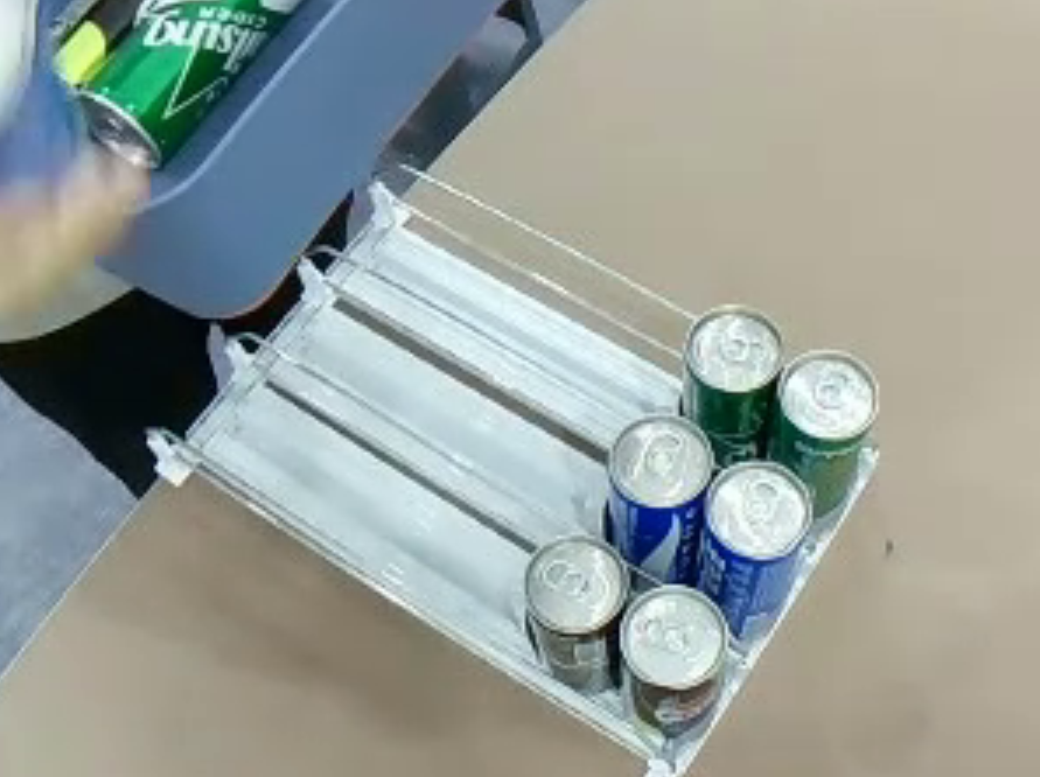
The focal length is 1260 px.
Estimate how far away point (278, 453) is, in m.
0.773
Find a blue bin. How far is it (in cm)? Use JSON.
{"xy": [215, 215], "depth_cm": 48.7}
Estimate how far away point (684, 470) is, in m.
0.613
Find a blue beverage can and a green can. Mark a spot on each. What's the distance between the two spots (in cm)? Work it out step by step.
Blue beverage can: at (663, 463), depth ≈ 61.5 cm
Green can: at (828, 393), depth ≈ 62.8 cm
Gap across the image ≈ 9.1 cm
Depth gap = 62.8 - 61.5 = 1.3 cm
Straight-line distance = sqrt(gap across the image^2 + depth gap^2) = sqrt(9.1^2 + 1.3^2) = 9.2 cm
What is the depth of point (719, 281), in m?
0.823
